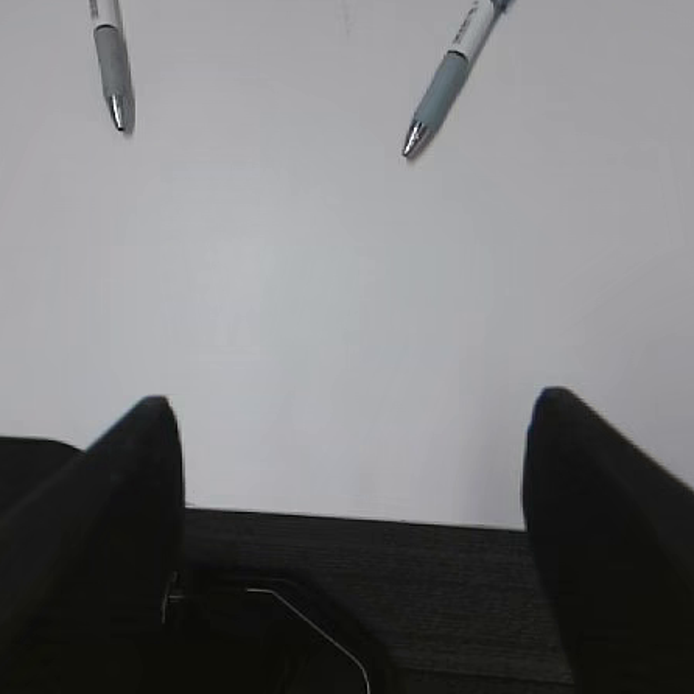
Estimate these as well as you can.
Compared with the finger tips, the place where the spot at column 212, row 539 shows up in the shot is lower.
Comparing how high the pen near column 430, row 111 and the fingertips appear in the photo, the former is higher.
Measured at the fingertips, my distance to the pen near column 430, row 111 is 25 centimeters.
